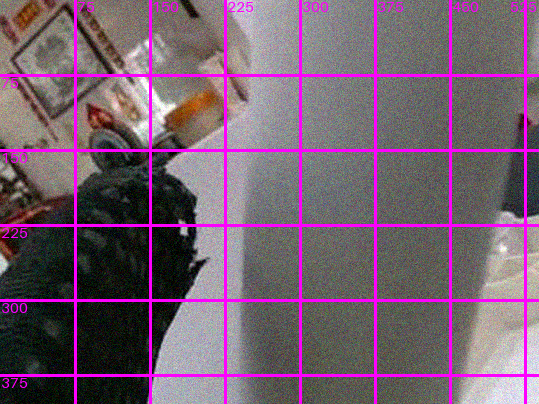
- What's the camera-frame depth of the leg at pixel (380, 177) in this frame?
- around 7.8 centimetres
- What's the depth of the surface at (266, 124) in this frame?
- around 8.6 centimetres
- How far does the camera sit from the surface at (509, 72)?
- around 8.1 centimetres
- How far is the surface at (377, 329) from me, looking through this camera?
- around 8.3 centimetres
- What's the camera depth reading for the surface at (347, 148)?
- around 7.8 centimetres
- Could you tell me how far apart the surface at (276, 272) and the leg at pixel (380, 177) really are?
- around 1.8 centimetres
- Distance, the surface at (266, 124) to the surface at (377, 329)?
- around 2.8 centimetres
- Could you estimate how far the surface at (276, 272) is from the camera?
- around 8.7 centimetres
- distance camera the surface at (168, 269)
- around 8.5 centimetres
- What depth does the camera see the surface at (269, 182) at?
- around 8.6 centimetres
